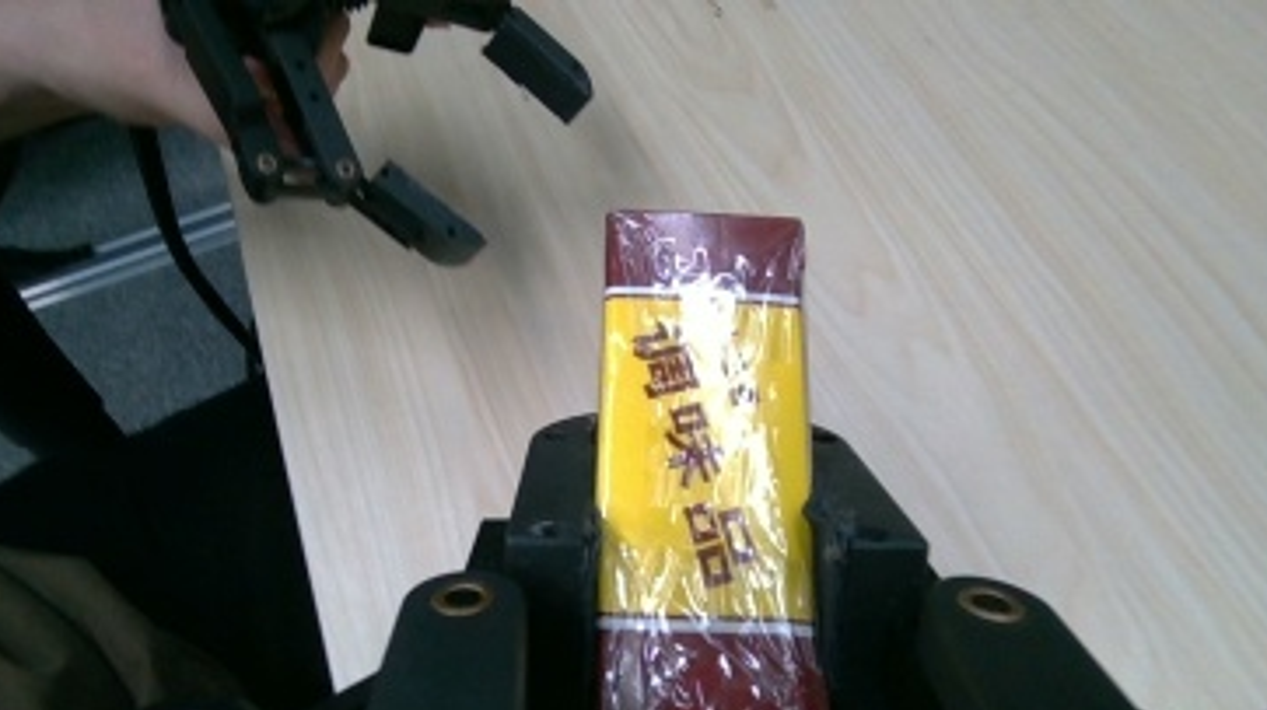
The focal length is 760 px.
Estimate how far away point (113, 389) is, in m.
1.100
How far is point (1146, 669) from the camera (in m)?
0.241
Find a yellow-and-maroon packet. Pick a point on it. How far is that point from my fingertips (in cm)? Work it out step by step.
Where the fingertips would meet: pixel (664, 463), depth ~ 11.2 cm
Yellow-and-maroon packet: pixel (712, 676), depth ~ 7.6 cm
Forward = object depth - fingertip depth = 7.6 - 11.2 = -3.6 cm
Right of the fingertips ~ 0.2 cm
Down from the fingertips ~ 1.9 cm
Distance = sqrt(forward**2 + right**2 + down**2) = sqrt((-3.6)**2 + 0.2**2 + 1.9**2) = 4.1 cm
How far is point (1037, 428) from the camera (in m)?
0.280
